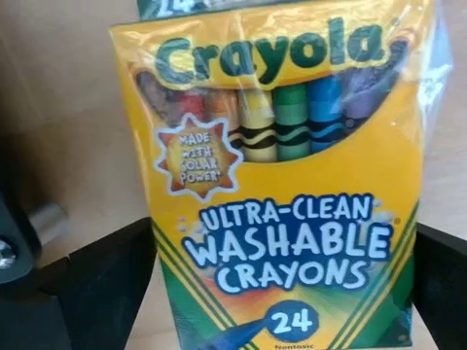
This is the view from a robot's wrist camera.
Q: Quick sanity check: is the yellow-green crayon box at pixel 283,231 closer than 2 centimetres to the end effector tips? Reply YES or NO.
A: NO
